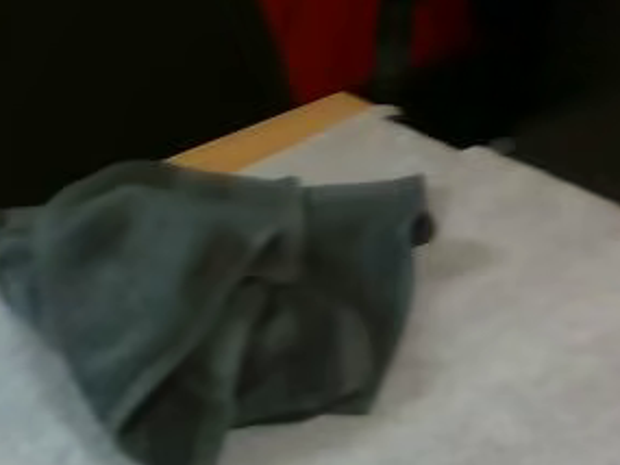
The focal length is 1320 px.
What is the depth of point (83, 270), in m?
0.65
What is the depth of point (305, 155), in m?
0.87
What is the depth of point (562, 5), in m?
1.37
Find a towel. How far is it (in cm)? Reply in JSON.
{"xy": [203, 305], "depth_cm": 62.8}
